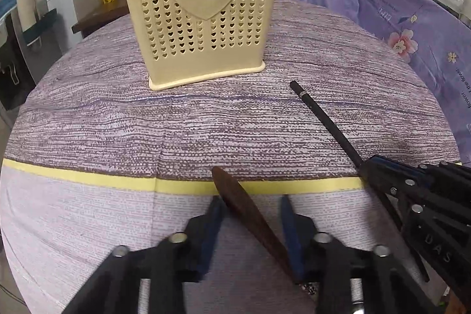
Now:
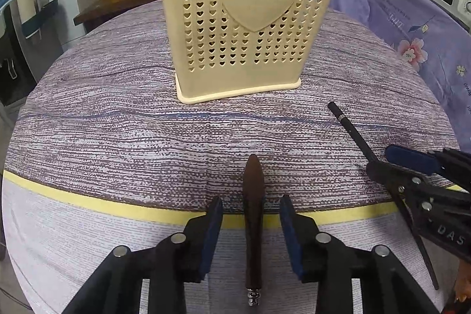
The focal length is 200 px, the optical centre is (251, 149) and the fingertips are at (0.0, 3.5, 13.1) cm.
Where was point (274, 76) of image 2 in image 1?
[235, 61]
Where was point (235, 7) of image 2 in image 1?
[185, 0]
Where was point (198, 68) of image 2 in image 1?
[162, 57]
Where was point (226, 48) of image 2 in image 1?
[183, 37]
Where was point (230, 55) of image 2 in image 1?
[189, 43]
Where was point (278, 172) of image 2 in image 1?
[227, 143]
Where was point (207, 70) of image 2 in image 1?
[170, 59]
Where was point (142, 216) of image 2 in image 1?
[106, 183]
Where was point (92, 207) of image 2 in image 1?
[70, 178]
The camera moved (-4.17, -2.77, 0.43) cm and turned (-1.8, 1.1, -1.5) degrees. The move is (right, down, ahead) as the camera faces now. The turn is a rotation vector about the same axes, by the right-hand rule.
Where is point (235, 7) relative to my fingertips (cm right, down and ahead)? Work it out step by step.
In image 1: (185, 0)
Lens distortion: too large to triangulate
Depth by eye ≈ 11.3 cm
Right of the camera ≈ -1.1 cm
Down from the camera ≈ -9.8 cm
From the fingertips = (right, down, depth) - fingertips = (-1.1, -9.8, 11.3) - (0.0, 3.5, 13.1) = (-1.1, -13.3, -1.8) cm
Would closing now pinch that exact spot? no
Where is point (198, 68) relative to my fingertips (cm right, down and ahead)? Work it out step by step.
In image 1: (162, 57)
Lens distortion: too large to triangulate
Depth by eye ≈ 15.3 cm
Right of the camera ≈ -4.4 cm
Down from the camera ≈ -6.8 cm
From the fingertips = (right, down, depth) - fingertips = (-4.4, -6.8, 15.3) - (0.0, 3.5, 13.1) = (-4.4, -10.3, 2.2) cm
Would closing now pinch that exact spot? no
